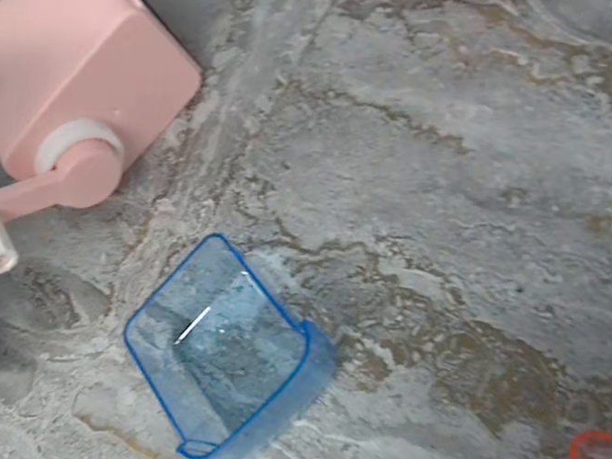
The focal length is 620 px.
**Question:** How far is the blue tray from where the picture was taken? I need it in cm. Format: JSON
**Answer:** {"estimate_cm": 22.9}

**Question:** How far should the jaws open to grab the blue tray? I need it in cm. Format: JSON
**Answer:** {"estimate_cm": 7.4}

